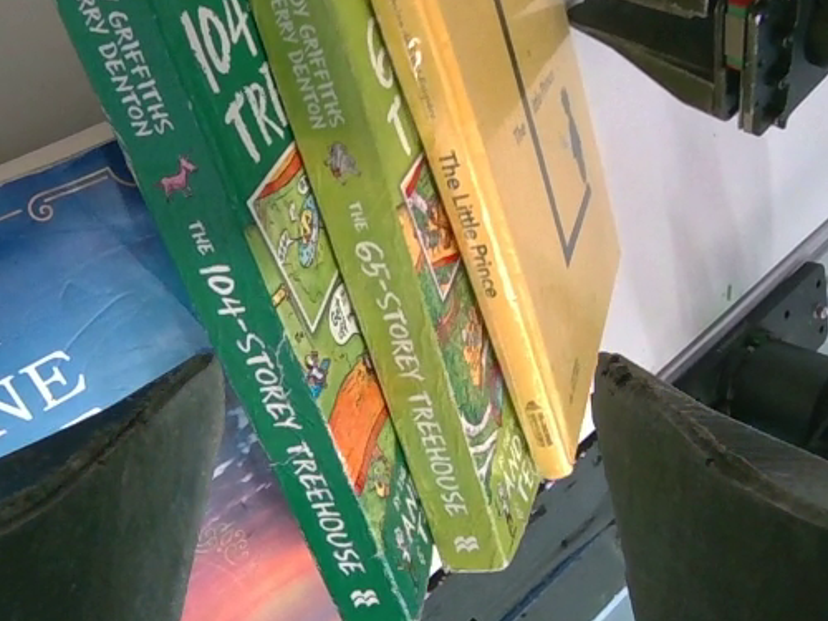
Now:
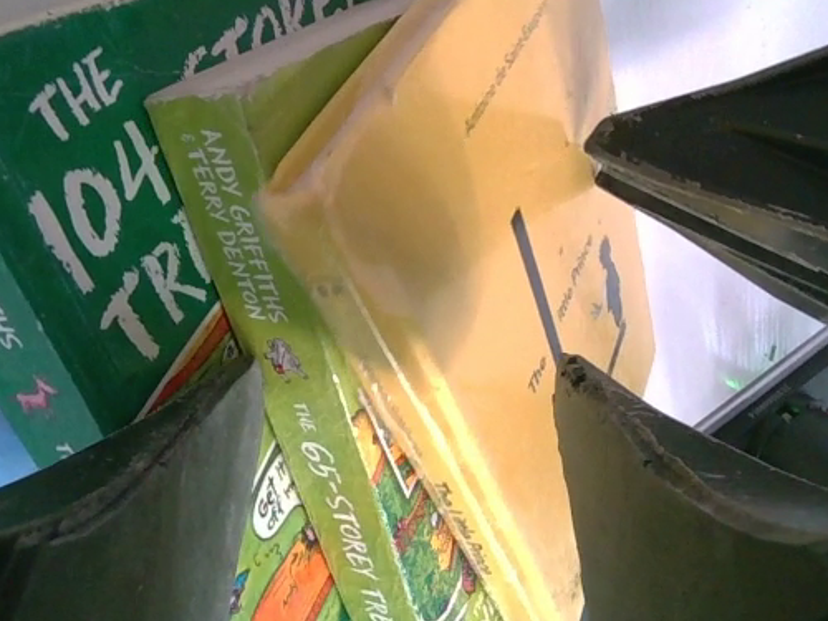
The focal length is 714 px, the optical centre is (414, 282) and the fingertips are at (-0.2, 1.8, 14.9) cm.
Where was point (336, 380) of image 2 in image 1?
[385, 170]
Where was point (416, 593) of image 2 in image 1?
[457, 392]
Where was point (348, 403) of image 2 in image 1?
[394, 193]
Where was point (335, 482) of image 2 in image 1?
[384, 279]
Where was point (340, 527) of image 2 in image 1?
[390, 328]
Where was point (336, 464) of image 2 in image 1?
[386, 258]
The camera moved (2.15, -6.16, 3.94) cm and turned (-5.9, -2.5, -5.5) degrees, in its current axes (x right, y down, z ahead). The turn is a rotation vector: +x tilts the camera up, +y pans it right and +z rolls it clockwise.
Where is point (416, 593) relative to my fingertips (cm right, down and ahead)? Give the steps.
Match in image 1: (457, 392)
Lens distortion: small
With the camera's turn undone = (457, 392) rotated by (5.9, 2.5, 5.5) degrees = (481, 323)
Shift in y = 323 - 593 = -270 px
Pixels from centre = 323 - 282 = 41 px
Depth = (focal length * move down - pixels from centre * move ahead) / shift = (714 * (-6.16) - 41 * 3.94) / (-270) = (-4398.24 - 161.54) / (-270) = -4559.78 / (-270) = 16.9 cm
Right of the camera = (x - centre x) * depth / focal length = (416 - 414) * 16.9 / 714 = 0.0 cm
Down from the camera = (y - centre y) * depth / focal length = (593 - 282) * 16.9 / 714 = 7.4 cm
Offset = (right, down, depth) - fingertips = (0.0, 7.4, 16.9) - (-0.2, 1.8, 14.9) = (0.2, 5.6, 2.0) cm
Between the fingers? no
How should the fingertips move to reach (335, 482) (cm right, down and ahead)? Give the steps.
Match in image 1: (384, 279)
Lens distortion: small
With the camera's turn undone = (384, 279) rotated by (5.9, 2.5, 5.5) degrees = (419, 204)
Shift in y = 204 - 482 = -278 px
Pixels from centre = 204 - 282 = -78 px
Depth = (focal length * move down - pixels from centre * move ahead) / shift = (714 * (-6.16) - (-78) * 3.94) / (-278) = (-4398.24 - (-307.32)) / (-278) = -4090.92 / (-278) = 14.7 cm
Right of the camera = (x - centre x) * depth / focal length = (335 - 414) * 14.7 / 714 = -1.6 cm
Down from the camera = (y - centre y) * depth / focal length = (482 - 282) * 14.7 / 714 = 4.1 cm
Offset = (right, down, depth) - fingertips = (-1.6, 4.1, 14.7) - (-0.2, 1.8, 14.9) = (-1.4, 2.3, -0.2) cm
Between the fingers? maybe
